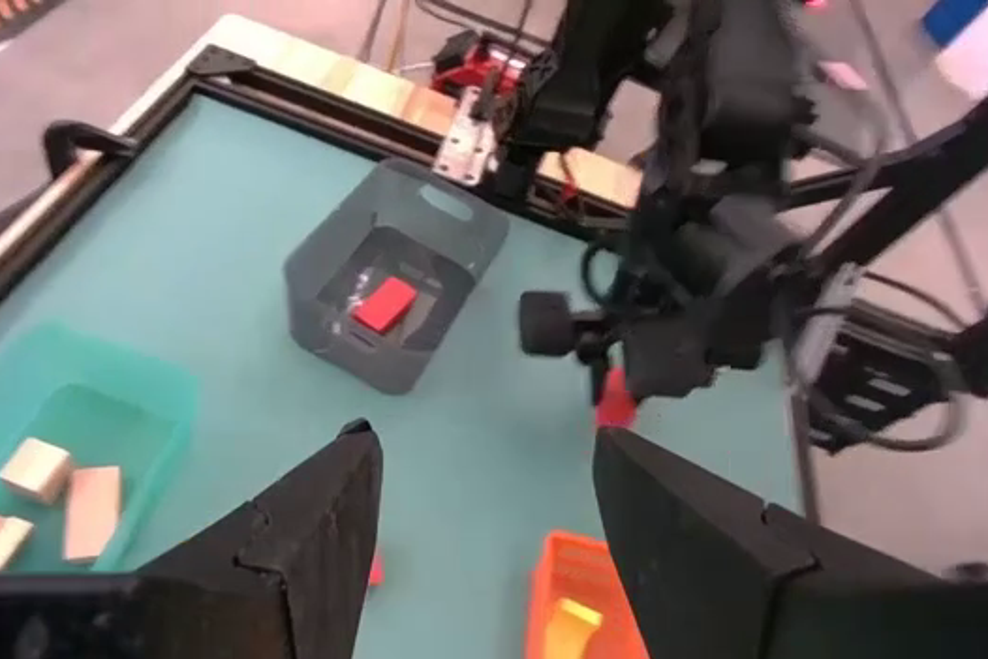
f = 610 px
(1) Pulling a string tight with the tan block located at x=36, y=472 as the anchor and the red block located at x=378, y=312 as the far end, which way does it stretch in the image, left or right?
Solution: Right.
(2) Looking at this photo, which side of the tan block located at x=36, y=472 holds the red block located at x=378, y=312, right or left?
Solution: Right.
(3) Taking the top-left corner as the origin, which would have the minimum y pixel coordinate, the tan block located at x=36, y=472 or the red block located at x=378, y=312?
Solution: The red block.
